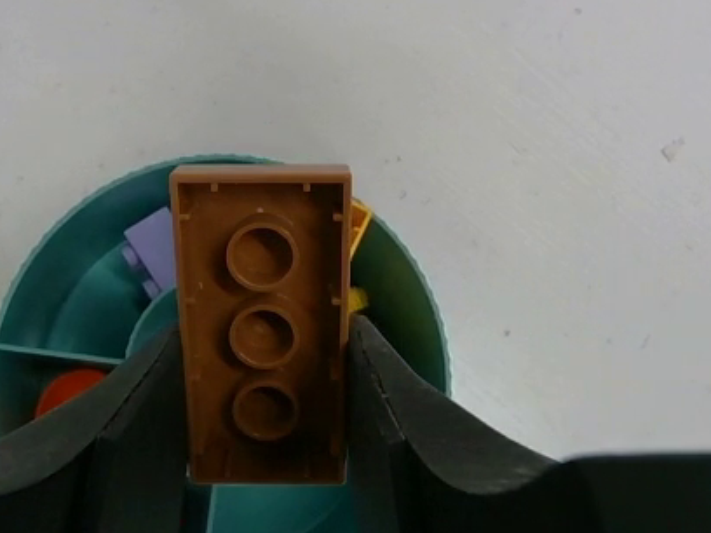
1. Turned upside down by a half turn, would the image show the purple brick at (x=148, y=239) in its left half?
no
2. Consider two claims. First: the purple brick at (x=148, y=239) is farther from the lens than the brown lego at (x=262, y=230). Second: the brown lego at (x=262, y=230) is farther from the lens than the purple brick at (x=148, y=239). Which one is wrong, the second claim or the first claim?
the second claim
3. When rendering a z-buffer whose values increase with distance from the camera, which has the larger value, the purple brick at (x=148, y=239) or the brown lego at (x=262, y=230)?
the purple brick
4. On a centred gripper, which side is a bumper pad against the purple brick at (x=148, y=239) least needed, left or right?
right
